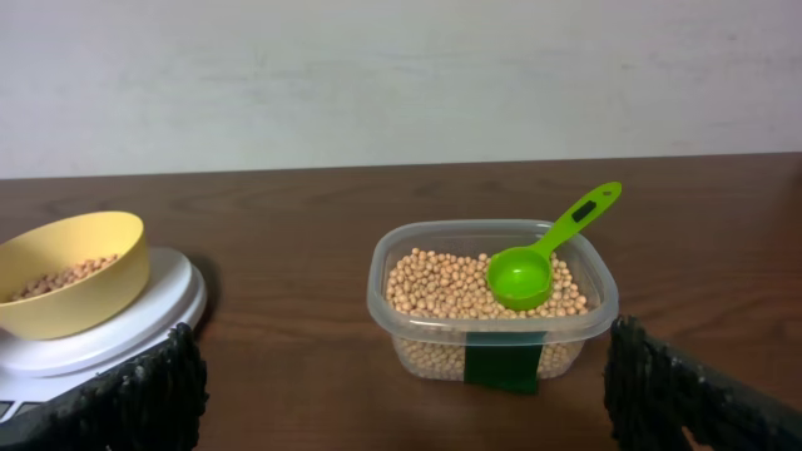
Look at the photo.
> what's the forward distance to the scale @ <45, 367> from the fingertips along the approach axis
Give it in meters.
around 0.134 meters
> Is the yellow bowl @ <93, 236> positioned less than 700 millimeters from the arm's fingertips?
yes
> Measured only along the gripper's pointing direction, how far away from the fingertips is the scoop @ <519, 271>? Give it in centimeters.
around 17.9 centimeters
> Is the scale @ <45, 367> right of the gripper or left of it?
left
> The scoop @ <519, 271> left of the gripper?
no
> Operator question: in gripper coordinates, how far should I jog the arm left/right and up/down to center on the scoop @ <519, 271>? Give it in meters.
0.086 meters to the right; 0.081 meters down
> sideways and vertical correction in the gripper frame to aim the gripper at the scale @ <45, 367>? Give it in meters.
0.239 meters to the left; 0.131 meters down
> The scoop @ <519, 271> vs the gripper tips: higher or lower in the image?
higher
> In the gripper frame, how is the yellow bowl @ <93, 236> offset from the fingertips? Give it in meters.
0.266 meters to the left; 0.085 meters down; 0.241 meters forward
